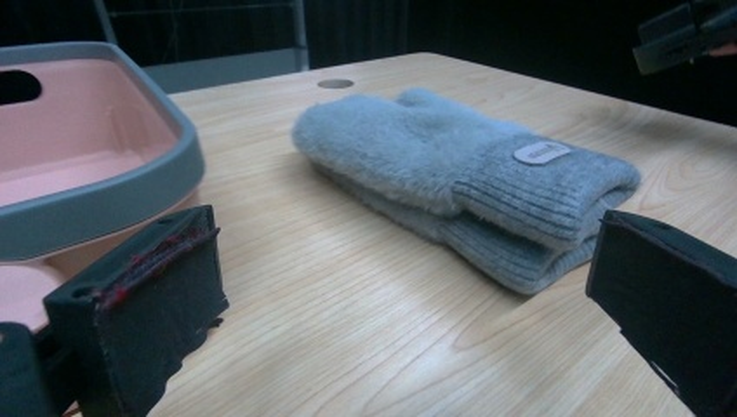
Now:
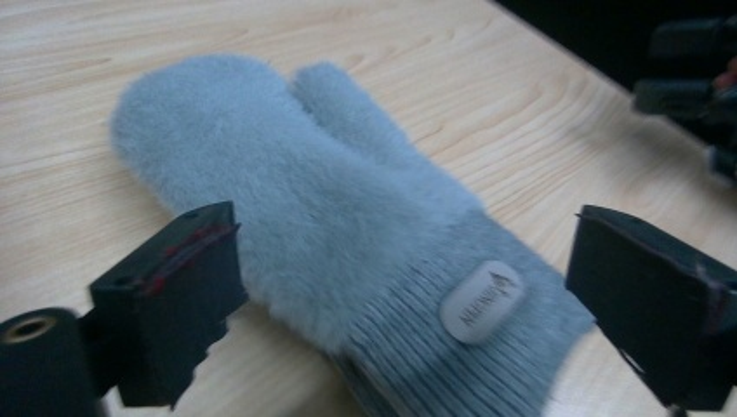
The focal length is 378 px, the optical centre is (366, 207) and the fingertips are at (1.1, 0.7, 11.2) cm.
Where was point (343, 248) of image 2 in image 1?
[447, 143]
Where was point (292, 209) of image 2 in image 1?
[411, 139]
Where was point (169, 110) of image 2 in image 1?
[328, 113]
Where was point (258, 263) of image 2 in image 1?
[393, 165]
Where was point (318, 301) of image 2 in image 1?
[435, 169]
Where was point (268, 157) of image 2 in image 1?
[392, 117]
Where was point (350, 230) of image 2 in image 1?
[448, 138]
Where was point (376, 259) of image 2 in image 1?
[467, 145]
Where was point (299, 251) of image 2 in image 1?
[418, 155]
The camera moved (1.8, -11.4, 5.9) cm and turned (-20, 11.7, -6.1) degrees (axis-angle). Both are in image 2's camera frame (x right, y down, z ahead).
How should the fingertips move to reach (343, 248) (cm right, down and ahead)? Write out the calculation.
In image 1: (447, 143)
Lens distortion: small
Without the rotation = (447, 143) rotated by (20, -11.7, 6.1) degrees = (388, 2)
Shift in y = 2 - 248 = -246 px
Pixels from centre = 2 - 207 = -205 px
Depth = (focal length * move down - pixels from centre * move ahead) / shift = (378 * (-11.4) - (-205) * 5.9) / (-246) = (-4309.2 - (-1209.5)) / (-246) = -3099.7 / (-246) = 12.6 cm
Right of the camera = (x - centre x) * depth / focal length = (343 - 366) * 12.6 / 378 = -0.8 cm
Down from the camera = (y - centre y) * depth / focal length = (248 - 207) * 12.6 / 378 = 1.4 cm
Offset = (right, down, depth) - fingertips = (-0.8, 1.4, 12.6) - (1.1, 0.7, 11.2) = (-1.9, 0.7, 1.4) cm
Between the fingers? maybe
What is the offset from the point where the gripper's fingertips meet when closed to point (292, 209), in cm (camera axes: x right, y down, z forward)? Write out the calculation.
In image 1: (411, 139)
Lens distortion: small
Without the rotation = (411, 139) rotated by (20, -11.7, 6.1) degrees = (349, -10)
Shift in y = -10 - 209 = -219 px
Pixels from centre = -10 - 207 = -217 px
Depth = (focal length * move down - pixels from centre * move ahead) / shift = (378 * (-11.4) - (-217) * 5.9) / (-219) = (-4309.2 - (-1280.3)) / (-219) = -3028.9 / (-219) = 13.8 cm
Right of the camera = (x - centre x) * depth / focal length = (292 - 366) * 13.8 / 378 = -2.7 cm
Down from the camera = (y - centre y) * depth / focal length = (209 - 207) * 13.8 / 378 = 0.1 cm
Offset = (right, down, depth) - fingertips = (-2.7, 0.1, 13.8) - (1.1, 0.7, 11.2) = (-3.8, -0.6, 2.6) cm
Between the fingers? no
